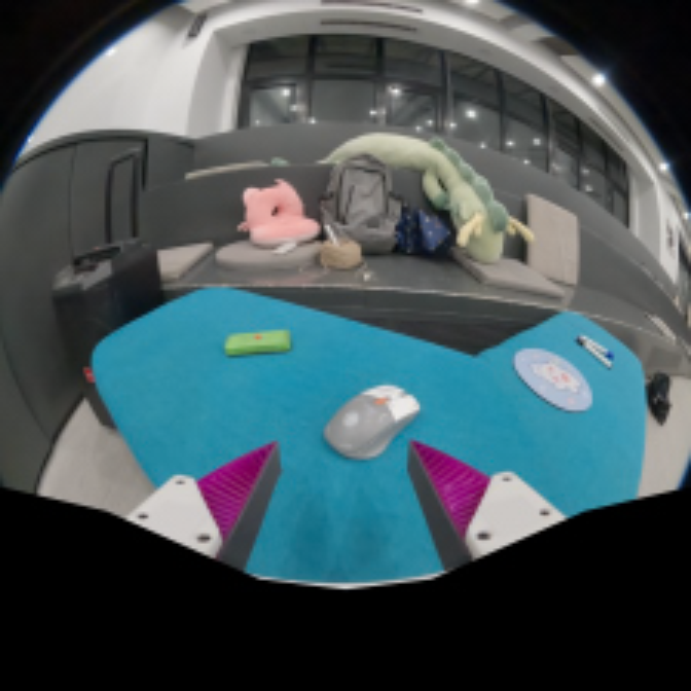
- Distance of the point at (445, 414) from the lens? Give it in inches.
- about 13 in
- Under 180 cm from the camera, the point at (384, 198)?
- yep
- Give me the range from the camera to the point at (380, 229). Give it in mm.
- about 1001 mm
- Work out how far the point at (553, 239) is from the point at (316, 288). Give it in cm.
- about 137 cm
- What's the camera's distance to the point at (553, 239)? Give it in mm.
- about 1081 mm
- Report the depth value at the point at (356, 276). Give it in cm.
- about 83 cm
